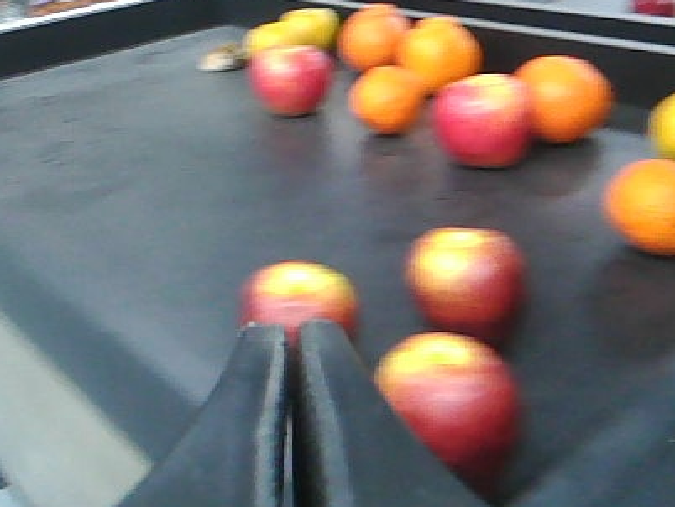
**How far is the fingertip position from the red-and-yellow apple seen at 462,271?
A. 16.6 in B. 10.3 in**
A

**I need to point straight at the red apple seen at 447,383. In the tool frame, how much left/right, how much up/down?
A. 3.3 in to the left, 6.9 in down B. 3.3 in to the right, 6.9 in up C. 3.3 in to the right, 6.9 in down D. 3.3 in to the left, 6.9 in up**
C

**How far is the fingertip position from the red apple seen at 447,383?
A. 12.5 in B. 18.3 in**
A

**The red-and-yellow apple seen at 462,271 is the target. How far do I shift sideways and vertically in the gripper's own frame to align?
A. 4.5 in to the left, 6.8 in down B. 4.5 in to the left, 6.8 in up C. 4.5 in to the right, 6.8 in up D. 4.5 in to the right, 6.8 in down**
D

